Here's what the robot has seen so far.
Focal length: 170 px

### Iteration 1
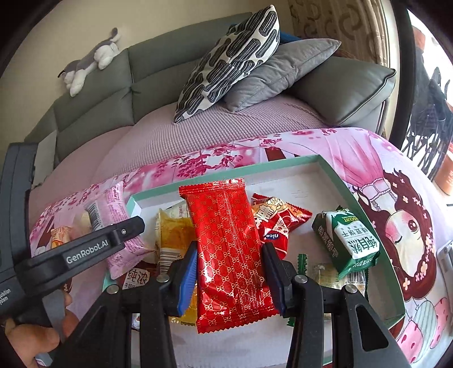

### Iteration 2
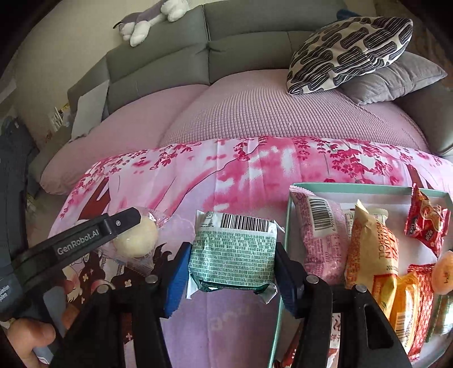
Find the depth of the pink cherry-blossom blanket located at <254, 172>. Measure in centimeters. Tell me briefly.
23.3 cm from the camera.
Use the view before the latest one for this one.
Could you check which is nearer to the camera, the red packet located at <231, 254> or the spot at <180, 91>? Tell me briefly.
The red packet located at <231, 254> is nearer.
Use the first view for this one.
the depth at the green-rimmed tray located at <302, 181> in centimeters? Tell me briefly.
Depth: 22.5 cm.
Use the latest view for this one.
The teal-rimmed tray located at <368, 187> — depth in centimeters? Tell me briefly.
Roughly 15.2 cm from the viewpoint.
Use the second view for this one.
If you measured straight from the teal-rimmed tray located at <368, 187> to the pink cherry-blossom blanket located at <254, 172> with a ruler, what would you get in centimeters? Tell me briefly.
Just about 15.0 cm.
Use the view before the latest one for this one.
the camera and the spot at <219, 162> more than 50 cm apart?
no
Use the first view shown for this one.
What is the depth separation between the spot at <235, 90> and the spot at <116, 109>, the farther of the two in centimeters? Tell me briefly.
My estimate is 33.1 cm.
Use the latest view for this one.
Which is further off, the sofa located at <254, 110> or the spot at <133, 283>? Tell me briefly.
The sofa located at <254, 110>, it's more distant.
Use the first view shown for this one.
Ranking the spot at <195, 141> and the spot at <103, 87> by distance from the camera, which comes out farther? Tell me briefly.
My answer is the spot at <103, 87>.
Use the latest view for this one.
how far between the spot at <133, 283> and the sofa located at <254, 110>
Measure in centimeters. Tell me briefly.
I'd say 37.9 cm.
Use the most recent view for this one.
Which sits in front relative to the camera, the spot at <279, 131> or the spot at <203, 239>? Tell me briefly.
The spot at <203, 239> is closer.
